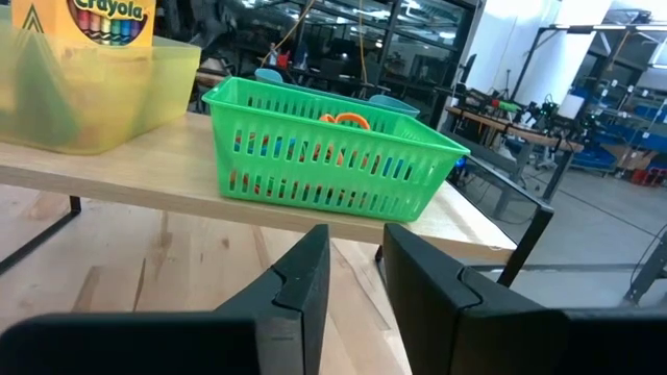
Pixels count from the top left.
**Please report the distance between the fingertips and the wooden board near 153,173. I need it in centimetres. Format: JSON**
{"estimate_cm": 16.3}

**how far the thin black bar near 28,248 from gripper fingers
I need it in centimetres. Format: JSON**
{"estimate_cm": 37.5}

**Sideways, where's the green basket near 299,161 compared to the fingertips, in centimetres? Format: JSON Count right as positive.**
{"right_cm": -2.8}

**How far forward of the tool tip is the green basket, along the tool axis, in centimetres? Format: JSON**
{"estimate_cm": 8.9}

